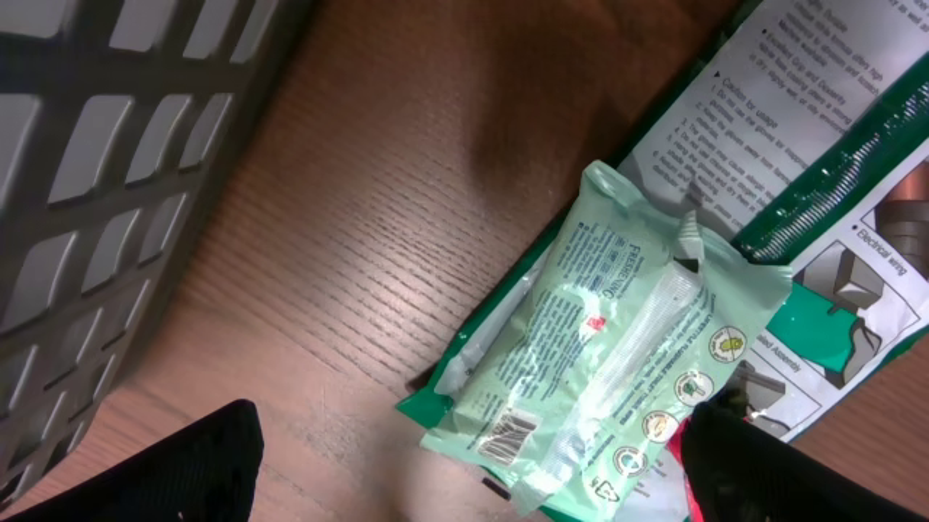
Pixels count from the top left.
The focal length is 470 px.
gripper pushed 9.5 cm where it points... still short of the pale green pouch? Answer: No
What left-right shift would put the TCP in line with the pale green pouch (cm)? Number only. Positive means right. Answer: 5.7
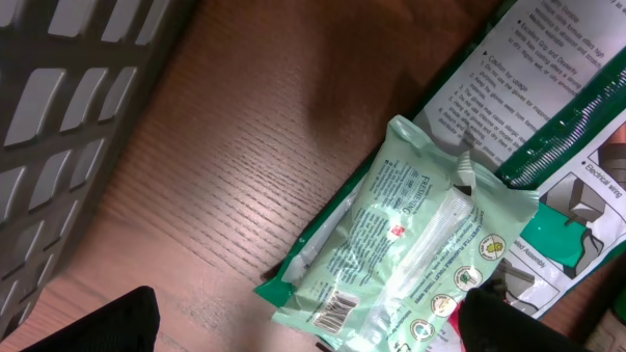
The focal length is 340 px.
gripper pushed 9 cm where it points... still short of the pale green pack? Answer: No
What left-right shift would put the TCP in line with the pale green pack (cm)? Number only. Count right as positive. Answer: 6.2
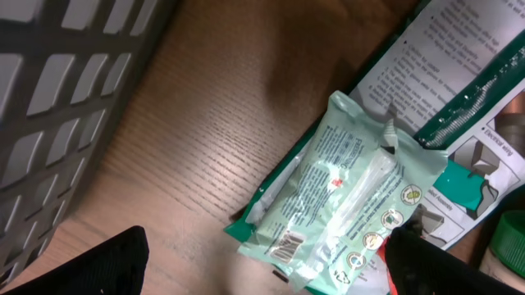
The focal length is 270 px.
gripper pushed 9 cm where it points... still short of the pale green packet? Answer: No
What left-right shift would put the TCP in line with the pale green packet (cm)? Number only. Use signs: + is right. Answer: 5.7
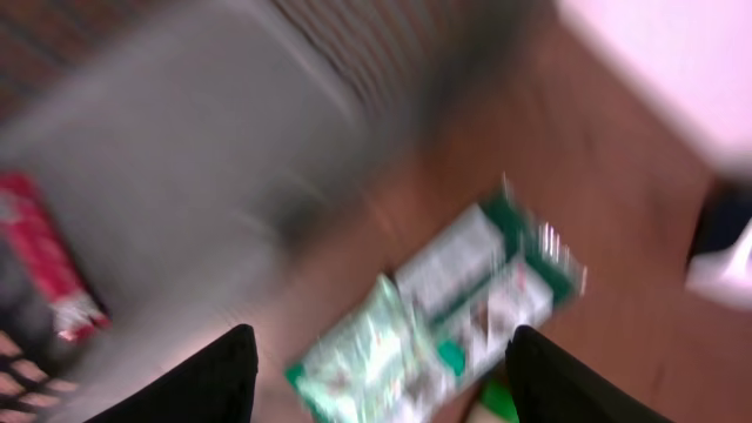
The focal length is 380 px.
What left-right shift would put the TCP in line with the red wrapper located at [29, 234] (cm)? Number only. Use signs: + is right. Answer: -30.3
